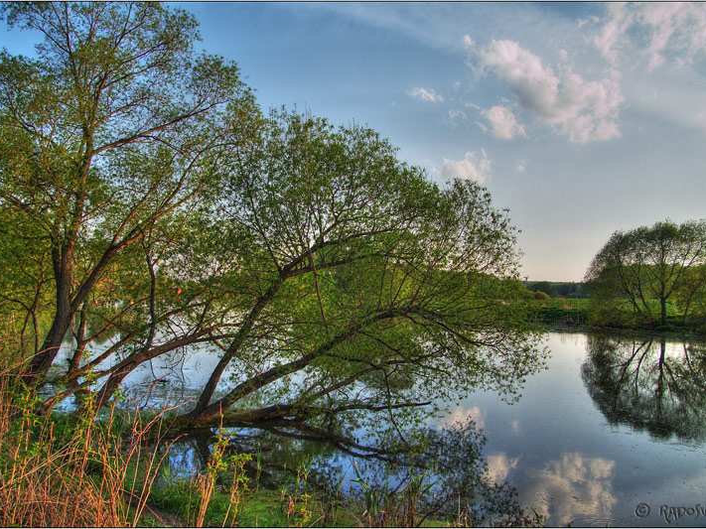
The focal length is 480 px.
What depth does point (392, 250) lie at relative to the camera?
11.3m

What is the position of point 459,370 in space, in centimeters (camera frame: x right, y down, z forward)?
(269, 269, 1213)

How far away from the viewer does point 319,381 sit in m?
11.5

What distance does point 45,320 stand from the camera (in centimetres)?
2203

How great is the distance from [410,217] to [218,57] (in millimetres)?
6094

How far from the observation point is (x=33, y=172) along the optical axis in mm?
9931

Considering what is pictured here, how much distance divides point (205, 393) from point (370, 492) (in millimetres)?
6991

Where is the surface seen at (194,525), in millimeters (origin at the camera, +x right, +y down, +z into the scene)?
(-1882, 3094, 5674)

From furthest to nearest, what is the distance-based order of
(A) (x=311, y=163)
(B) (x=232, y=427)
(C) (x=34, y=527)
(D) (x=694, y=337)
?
1. (D) (x=694, y=337)
2. (B) (x=232, y=427)
3. (A) (x=311, y=163)
4. (C) (x=34, y=527)

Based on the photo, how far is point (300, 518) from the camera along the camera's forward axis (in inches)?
250

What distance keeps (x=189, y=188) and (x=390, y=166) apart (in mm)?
5075

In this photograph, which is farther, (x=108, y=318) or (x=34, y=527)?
(x=108, y=318)

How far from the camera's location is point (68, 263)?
11368 millimetres

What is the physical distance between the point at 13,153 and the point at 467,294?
33.3ft

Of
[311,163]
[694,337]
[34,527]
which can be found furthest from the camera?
[694,337]

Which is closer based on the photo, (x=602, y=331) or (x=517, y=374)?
(x=517, y=374)

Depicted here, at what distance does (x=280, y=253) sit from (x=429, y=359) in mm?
4618

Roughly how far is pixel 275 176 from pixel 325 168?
1.18 m

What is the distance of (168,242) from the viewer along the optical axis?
39.8 ft

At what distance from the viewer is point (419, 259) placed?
37.4 ft

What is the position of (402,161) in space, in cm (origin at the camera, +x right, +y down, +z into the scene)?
(118, -245, 1138)

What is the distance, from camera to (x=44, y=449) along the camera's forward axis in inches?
215

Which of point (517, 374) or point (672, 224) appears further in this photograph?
point (672, 224)
